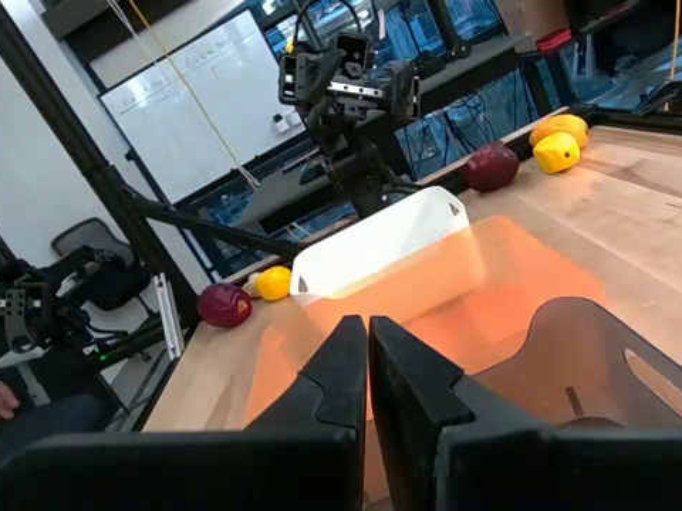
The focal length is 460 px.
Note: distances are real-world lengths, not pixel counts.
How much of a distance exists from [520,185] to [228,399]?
0.48 m

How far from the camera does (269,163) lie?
11.199 feet

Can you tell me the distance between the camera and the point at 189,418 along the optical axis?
51.4 cm

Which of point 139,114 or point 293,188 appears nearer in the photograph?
point 293,188

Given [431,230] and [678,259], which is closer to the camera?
[678,259]

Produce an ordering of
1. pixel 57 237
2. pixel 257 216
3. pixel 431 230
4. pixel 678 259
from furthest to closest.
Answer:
pixel 57 237 → pixel 257 216 → pixel 431 230 → pixel 678 259

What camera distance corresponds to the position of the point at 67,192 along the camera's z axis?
2.79 m

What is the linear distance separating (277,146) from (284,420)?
3.45 m

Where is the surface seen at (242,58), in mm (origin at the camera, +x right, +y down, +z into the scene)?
(-685, -1363, 3177)

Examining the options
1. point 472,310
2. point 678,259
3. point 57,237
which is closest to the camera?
point 678,259

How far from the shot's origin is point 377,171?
0.73 meters

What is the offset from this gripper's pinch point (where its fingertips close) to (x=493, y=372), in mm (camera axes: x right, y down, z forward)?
(80, 49, 160)

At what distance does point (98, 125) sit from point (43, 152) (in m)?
0.57

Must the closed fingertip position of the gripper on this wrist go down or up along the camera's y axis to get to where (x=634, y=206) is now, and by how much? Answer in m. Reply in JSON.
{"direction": "up", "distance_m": 0.068}

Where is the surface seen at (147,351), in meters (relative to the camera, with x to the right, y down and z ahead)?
(-0.349, 0.172, 0.820)

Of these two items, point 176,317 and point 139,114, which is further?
point 139,114

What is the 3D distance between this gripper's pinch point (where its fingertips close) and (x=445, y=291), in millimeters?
362

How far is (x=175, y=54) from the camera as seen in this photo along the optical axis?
10.276ft

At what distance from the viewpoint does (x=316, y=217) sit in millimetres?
1125

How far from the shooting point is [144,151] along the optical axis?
334.2 centimetres

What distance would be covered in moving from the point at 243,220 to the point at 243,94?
7.941 ft

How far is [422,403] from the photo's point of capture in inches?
2.58

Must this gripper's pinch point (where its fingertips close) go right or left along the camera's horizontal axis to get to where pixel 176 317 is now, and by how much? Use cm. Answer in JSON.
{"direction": "left", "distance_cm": 28.3}

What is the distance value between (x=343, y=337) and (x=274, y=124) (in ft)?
11.21

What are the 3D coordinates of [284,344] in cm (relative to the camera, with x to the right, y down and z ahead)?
(-5.6, 8.8, 45.8)

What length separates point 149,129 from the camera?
3.29 metres

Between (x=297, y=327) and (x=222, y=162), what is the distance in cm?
316.5
